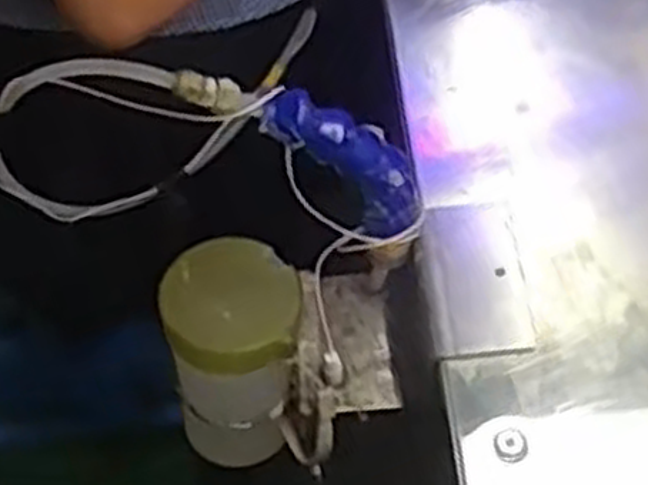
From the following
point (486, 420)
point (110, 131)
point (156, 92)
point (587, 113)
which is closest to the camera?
point (156, 92)

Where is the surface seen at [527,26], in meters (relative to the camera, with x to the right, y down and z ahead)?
(0.115, -0.123, 0.609)

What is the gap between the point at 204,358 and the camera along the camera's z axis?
530mm

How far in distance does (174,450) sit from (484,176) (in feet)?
2.74

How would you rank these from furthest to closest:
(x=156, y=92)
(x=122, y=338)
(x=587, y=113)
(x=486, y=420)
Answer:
(x=122, y=338), (x=587, y=113), (x=486, y=420), (x=156, y=92)

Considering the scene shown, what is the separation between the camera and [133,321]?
3.499ft

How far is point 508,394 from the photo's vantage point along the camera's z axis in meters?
0.50

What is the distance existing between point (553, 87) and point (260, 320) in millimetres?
209

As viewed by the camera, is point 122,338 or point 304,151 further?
point 122,338

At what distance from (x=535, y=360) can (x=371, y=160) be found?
124 millimetres

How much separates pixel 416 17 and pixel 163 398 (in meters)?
0.67

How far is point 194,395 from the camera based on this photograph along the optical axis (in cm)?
57.5

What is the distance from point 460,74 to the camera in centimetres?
59.1

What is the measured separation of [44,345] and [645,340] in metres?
0.72

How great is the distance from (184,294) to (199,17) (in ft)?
0.98

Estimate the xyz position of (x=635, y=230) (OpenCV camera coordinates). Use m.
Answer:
(0.156, -0.006, 0.537)

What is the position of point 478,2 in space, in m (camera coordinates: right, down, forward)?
(0.089, -0.139, 0.619)

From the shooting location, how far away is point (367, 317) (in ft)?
1.90

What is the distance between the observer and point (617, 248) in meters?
0.53

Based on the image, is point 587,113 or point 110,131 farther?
point 110,131

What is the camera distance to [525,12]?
2.021ft

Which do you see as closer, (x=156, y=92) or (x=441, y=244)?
(x=156, y=92)

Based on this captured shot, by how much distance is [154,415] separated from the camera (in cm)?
118.3
